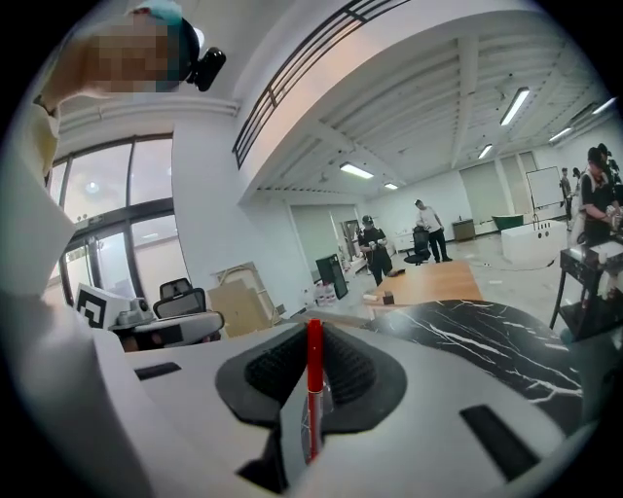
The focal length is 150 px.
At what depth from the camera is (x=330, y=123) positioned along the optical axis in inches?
66.38

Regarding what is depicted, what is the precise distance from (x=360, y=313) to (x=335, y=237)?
2.853 m

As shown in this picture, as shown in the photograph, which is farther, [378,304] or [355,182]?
[355,182]

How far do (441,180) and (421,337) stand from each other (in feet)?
21.316

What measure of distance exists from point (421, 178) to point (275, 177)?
552.0 centimetres

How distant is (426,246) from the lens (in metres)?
3.309

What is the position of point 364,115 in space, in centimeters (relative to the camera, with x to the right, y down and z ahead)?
(72.6, -191.6, 162.6)

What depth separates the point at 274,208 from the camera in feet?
11.484

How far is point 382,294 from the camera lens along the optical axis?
1.427 m

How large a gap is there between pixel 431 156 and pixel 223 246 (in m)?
5.997

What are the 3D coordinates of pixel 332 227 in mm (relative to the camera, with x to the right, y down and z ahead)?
(627, -723, 4957)

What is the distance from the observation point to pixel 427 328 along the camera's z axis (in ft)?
1.577

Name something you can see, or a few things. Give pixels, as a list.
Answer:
- slim red marker (313, 378)

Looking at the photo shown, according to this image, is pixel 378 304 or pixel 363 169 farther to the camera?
pixel 363 169

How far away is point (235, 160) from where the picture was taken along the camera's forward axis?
289.6cm

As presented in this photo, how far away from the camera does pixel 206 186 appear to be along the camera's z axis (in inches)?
97.04

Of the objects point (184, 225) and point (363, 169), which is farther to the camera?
point (363, 169)

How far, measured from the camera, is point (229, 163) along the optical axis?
9.181ft
